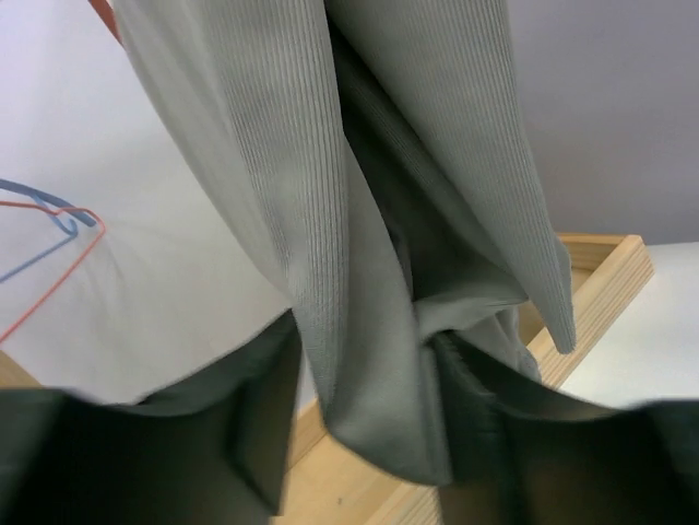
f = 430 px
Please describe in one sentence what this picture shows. The dark jaws of a gripper are at a piece of grey ribbed fabric that hangs in front of a wooden box-like object, with parts of a blue and a red hanger visible at the left.
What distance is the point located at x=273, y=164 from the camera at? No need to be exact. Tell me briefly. 9 centimeters, roughly.
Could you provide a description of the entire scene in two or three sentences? A grey, finely ribbed piece of fabric hangs down the middle of the view, with its lower part between two blurry, dark gripper jaws. Behind it is a light wooden object resembling a box or tray, set against a pale surface. At the left edge, parts of a blue hanger and a reddish hanger can be seen.
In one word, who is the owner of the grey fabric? Unknown.
